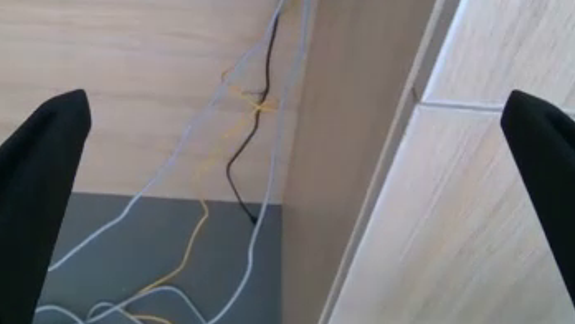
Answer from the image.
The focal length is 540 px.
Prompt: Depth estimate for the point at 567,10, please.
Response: Close to 29.7 centimetres.

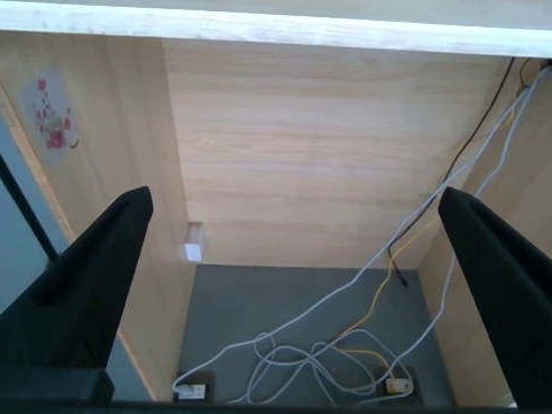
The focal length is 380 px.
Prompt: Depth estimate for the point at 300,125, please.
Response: Close to 89.7 centimetres.

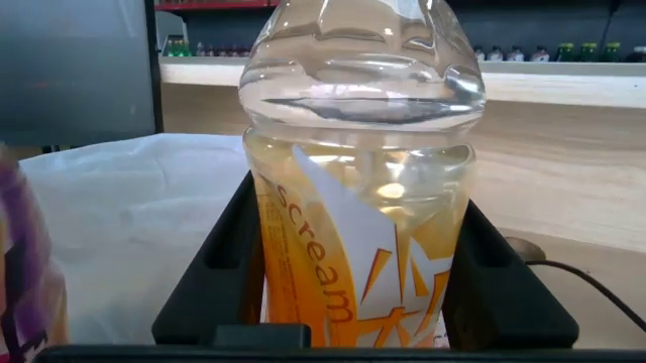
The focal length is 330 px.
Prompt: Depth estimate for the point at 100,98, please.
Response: Close to 32.3 centimetres.

